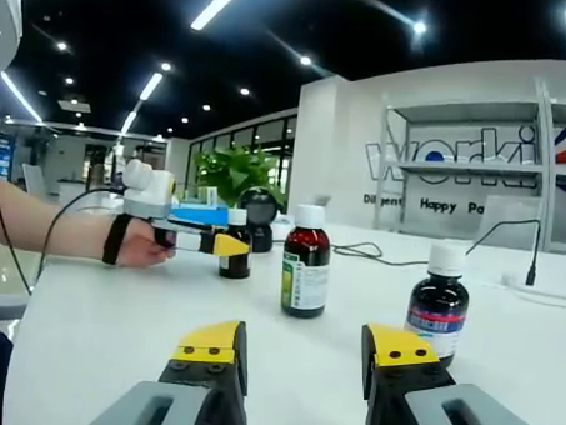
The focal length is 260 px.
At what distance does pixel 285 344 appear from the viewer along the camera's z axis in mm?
207

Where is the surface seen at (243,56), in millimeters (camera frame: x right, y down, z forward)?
(-618, -2166, 3231)

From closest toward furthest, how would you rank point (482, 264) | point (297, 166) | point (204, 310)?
point (204, 310), point (482, 264), point (297, 166)

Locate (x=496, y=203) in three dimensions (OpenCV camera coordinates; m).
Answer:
(1.403, -0.044, 1.331)

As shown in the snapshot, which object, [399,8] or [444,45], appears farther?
[444,45]

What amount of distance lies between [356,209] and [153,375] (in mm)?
3190

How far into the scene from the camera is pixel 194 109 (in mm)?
5340

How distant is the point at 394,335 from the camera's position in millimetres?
86

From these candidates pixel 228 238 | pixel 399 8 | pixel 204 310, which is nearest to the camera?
pixel 204 310

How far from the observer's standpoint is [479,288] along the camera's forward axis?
0.332 m

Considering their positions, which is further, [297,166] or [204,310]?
[297,166]

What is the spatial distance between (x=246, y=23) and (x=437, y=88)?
231.4cm

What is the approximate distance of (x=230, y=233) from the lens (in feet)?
1.190

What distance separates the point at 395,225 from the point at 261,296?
8.525ft

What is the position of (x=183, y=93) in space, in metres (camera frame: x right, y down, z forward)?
(-2.012, -2.280, 4.534)

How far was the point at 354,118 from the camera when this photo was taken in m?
3.213

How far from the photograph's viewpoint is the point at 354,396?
0.447ft

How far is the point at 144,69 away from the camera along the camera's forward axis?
139.26 inches

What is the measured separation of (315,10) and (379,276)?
109.91 inches

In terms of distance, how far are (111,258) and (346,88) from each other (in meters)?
3.569

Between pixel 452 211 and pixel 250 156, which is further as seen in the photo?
pixel 452 211

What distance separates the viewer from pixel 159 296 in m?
0.271

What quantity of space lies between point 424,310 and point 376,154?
307.0cm
